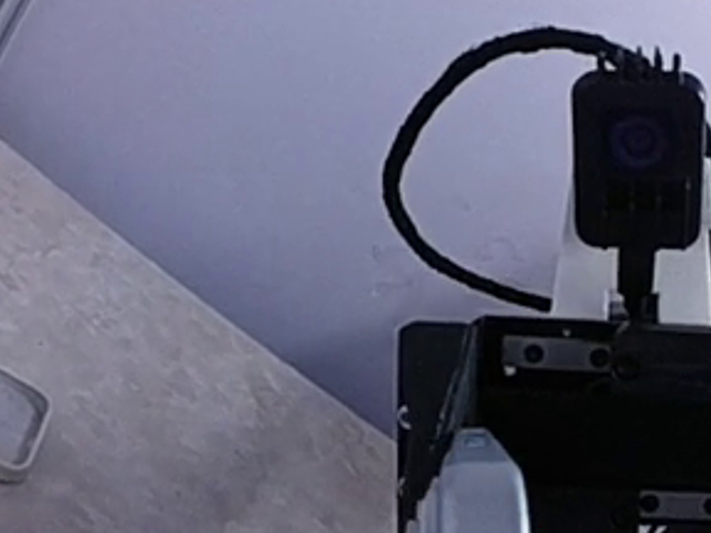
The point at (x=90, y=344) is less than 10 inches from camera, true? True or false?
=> False
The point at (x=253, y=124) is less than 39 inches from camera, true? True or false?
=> True
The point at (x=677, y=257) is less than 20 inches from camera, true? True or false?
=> True
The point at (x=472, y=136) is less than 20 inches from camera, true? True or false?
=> False
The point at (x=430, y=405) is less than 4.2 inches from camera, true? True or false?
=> False
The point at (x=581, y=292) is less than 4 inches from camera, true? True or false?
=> False
